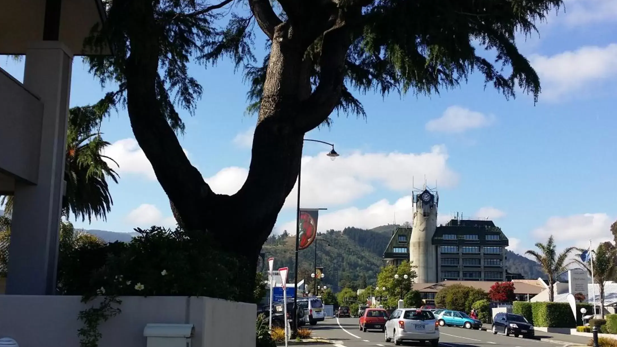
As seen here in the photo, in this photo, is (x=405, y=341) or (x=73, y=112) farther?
(x=405, y=341)

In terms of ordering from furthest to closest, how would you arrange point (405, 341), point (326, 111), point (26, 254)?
1. point (405, 341)
2. point (326, 111)
3. point (26, 254)

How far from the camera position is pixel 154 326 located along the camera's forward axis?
647 centimetres

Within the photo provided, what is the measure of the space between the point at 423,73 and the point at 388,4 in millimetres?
1884

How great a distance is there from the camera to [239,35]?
15802mm

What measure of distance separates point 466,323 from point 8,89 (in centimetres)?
5063

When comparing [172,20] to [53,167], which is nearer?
[53,167]

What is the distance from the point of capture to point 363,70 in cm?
1499

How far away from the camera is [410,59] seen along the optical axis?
13108mm

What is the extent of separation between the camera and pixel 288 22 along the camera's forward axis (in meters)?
12.7

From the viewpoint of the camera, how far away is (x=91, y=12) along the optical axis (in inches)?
446

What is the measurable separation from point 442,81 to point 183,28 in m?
5.09

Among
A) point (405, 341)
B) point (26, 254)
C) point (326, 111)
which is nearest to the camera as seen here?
point (26, 254)

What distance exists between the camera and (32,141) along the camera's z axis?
35.1 ft

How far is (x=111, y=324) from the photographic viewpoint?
21.9 ft

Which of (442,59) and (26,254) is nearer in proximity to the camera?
(26,254)

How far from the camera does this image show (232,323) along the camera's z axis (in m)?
8.24

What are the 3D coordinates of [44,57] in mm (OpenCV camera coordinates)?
(-4063, -1778, 11114)

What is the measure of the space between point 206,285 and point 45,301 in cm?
150

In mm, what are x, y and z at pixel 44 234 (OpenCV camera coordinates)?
(-3914, 905, 10650)

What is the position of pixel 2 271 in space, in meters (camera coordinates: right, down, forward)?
(-11.16, 3.56, 26.11)

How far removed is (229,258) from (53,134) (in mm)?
3893

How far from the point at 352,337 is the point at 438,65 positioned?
27514 mm
